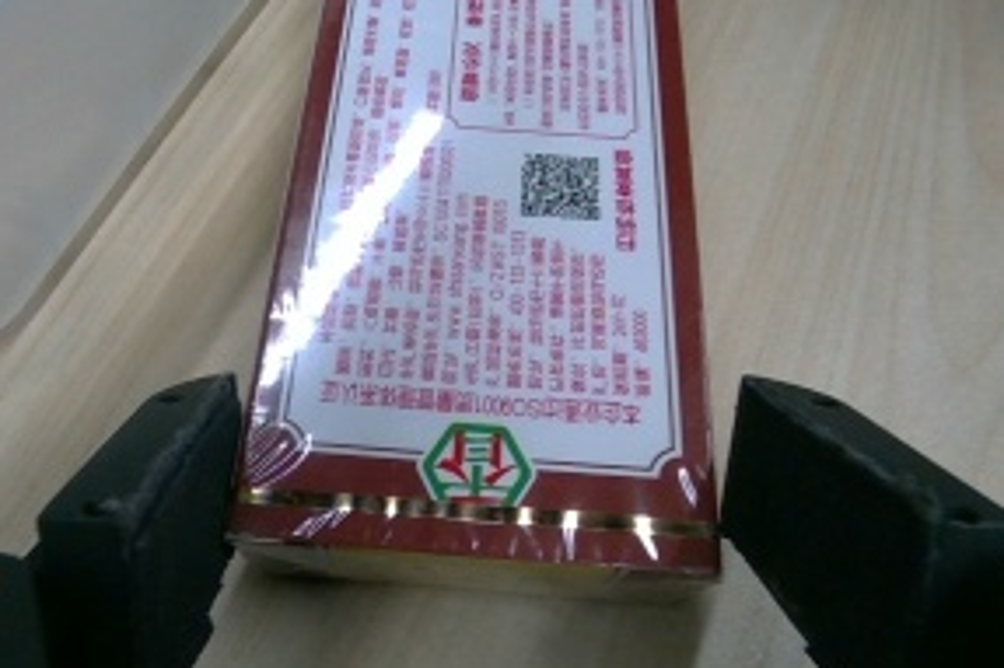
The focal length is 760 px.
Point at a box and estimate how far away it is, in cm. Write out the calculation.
Location: (477, 452)
Endpoints: (274, 276), (697, 276)
Size in pixels = 697 - 274 = 423 px
Physical size ≈ 5.7 cm
Depth = focal length × physical size / size in pixels = 760 × 5.7 / 423 = 10.2 cm
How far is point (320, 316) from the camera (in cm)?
8.8
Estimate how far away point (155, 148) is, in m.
0.142
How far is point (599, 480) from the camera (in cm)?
9.4
